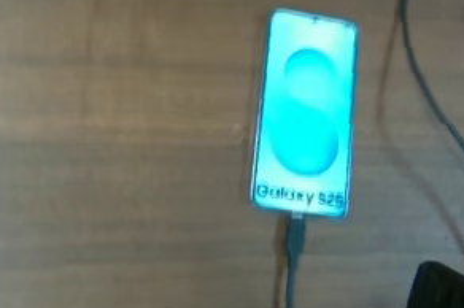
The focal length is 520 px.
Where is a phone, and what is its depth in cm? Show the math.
Position in the image: (309, 83)
Endpoints: (298, 211), (317, 15)
Apparent size = √((317 − 298)² + (211 − 15)²) = 197 px
Physical size ≈ 14.6 cm
Depth = focal length × physical size ÷ apparent size = 520 × 14.6 ÷ 197 = 38.5 cm
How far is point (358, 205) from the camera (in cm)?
37.4
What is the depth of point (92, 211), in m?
0.342
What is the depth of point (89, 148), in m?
0.350
